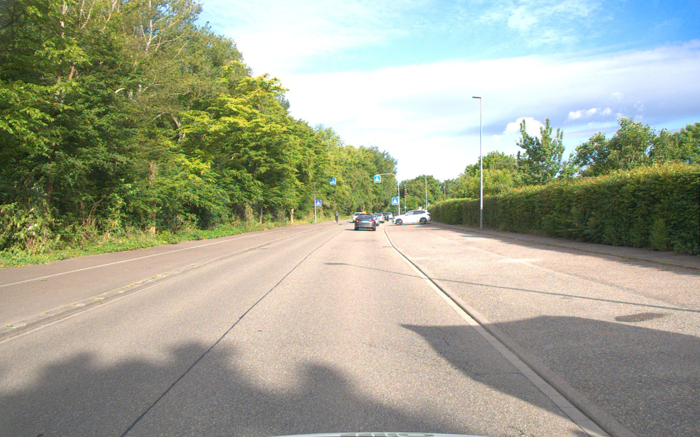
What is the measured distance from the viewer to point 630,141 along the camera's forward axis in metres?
22.9

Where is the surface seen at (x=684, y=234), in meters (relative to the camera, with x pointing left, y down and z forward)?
(-8.80, 0.51, 15.76)

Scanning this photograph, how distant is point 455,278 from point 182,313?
6.31m

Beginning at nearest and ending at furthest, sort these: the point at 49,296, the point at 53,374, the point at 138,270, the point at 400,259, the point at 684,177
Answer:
the point at 53,374
the point at 49,296
the point at 684,177
the point at 138,270
the point at 400,259

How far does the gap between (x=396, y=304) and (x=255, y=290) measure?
3442 millimetres

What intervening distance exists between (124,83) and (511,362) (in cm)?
1899

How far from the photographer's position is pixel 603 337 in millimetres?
7027

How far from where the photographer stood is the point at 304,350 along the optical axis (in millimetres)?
6873

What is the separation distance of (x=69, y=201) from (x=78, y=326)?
46.7 ft

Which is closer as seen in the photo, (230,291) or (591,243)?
(230,291)

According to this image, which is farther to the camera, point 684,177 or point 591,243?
point 591,243

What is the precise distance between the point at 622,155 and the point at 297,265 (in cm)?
1354

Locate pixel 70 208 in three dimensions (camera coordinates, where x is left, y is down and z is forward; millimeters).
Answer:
(11434, -247, 23580)

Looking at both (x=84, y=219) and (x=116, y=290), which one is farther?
(x=84, y=219)

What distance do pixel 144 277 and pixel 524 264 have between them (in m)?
9.96

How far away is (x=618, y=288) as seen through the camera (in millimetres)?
10549

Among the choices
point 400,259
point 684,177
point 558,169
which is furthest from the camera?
point 558,169

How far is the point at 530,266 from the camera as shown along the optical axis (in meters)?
14.9

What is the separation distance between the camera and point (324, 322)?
27.8 ft

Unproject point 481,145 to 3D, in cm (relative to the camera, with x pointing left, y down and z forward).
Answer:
(-826, -436, 3857)

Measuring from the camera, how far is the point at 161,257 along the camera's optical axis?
2141 cm

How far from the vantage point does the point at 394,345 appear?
7.06 m

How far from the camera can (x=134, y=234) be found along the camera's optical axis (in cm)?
2802
